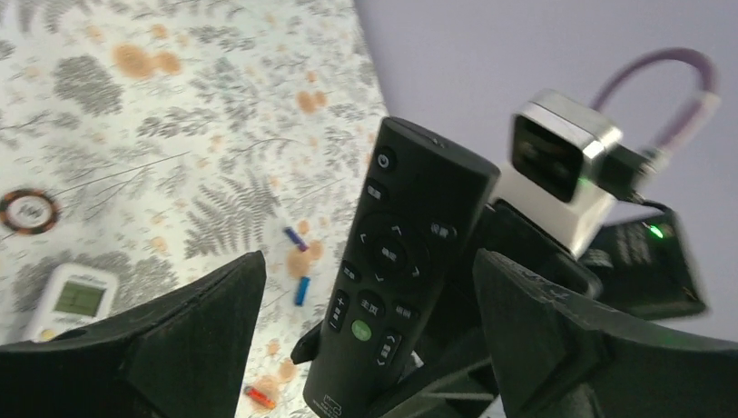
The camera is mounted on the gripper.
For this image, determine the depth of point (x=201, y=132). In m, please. 0.482 meters.
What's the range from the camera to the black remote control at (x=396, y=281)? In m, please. 0.136 meters.
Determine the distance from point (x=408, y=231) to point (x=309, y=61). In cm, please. 61.4 centimeters.
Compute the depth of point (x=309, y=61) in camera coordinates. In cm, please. 67.1 centimeters.
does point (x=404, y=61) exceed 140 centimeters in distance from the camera No.
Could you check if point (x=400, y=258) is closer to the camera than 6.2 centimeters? No.
